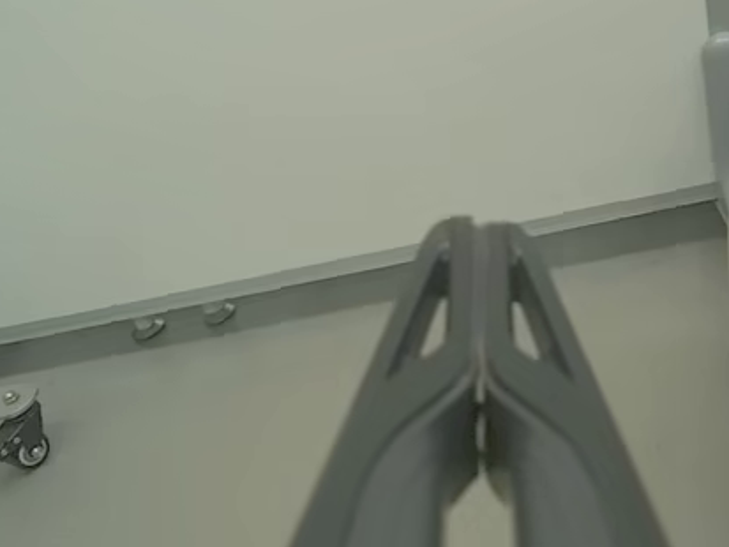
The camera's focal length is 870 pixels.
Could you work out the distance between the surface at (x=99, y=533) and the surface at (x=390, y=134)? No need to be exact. Somewhere around 432 mm.
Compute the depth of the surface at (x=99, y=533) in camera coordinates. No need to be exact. About 805 mm.
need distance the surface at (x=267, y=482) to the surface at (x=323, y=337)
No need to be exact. About 184 mm apart.
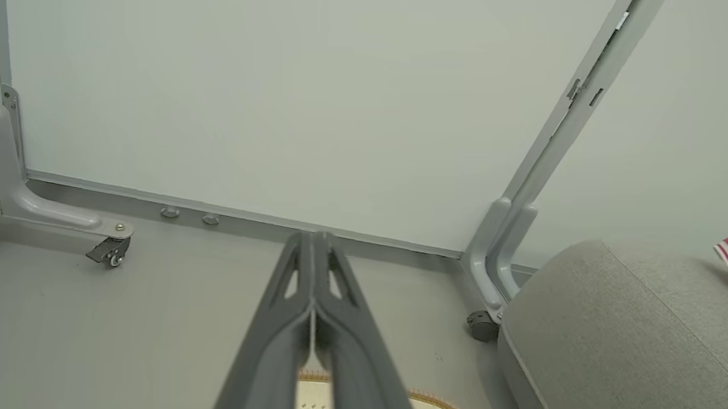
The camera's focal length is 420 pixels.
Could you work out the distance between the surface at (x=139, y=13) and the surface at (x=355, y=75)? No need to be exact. Somewhere around 345 mm.
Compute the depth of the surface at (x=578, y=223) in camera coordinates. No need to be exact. About 969 mm.
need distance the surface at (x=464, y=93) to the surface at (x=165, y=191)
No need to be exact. About 570 mm apart.
